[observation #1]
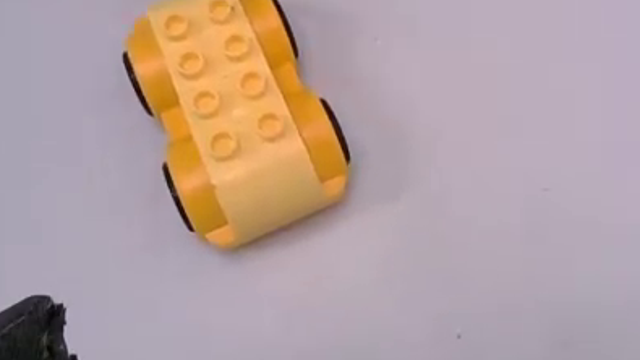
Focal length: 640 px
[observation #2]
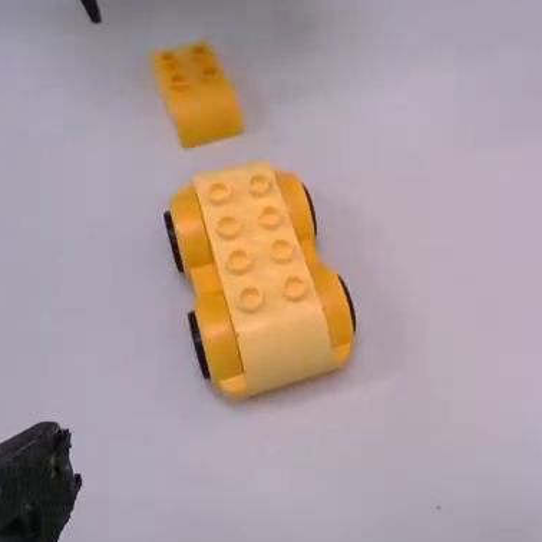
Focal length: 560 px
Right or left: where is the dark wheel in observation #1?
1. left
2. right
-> 1.
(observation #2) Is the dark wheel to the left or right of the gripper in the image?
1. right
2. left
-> 2.
